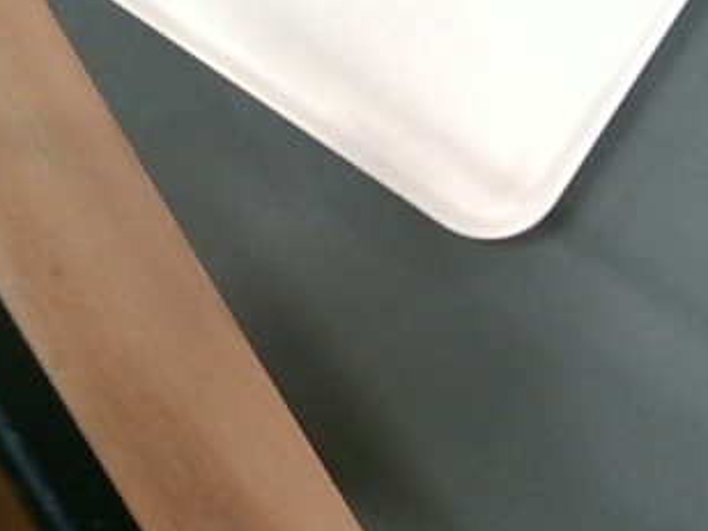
In terms of distance to the camera, between the spot at (522, 304) and the handle seen at (21, 453) the larger belongs to the spot at (522, 304).
Along the camera's viewing axis, the spot at (242, 493) is 20.9 cm out.
Given the spot at (688, 499) and the spot at (299, 327), the farther one from the lens is the spot at (299, 327).
The spot at (299, 327) lies at a distance from the handle seen at (21, 453) of about 29.4 cm.
